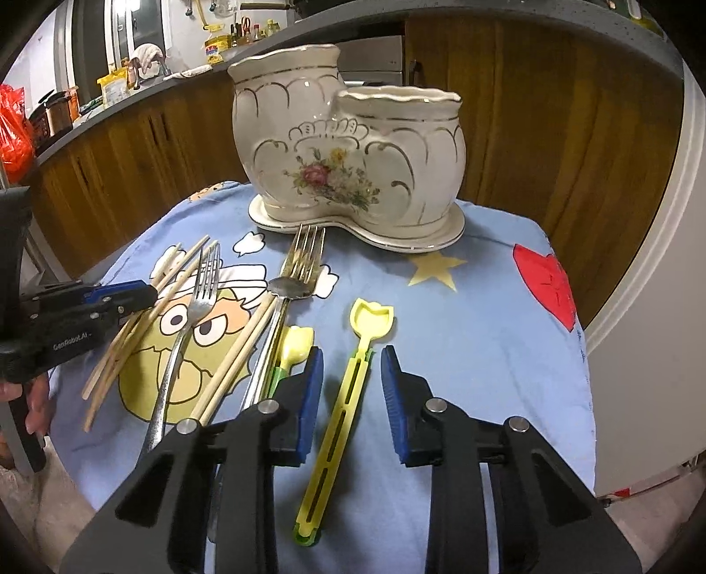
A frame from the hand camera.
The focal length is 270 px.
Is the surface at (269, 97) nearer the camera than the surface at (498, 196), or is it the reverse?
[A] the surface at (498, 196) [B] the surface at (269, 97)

B

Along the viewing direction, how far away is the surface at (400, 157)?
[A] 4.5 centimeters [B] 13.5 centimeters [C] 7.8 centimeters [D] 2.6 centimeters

B

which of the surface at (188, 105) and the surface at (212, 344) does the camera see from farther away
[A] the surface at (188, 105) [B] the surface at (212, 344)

A

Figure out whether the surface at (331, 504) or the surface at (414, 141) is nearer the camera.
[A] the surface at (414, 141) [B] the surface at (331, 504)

B

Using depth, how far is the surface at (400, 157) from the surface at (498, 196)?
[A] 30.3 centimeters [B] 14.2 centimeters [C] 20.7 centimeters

A

